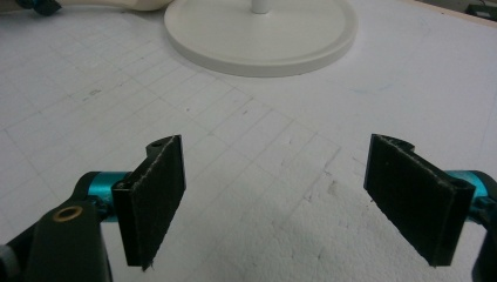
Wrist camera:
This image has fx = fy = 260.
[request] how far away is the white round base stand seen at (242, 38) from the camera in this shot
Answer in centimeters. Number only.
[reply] 24.3
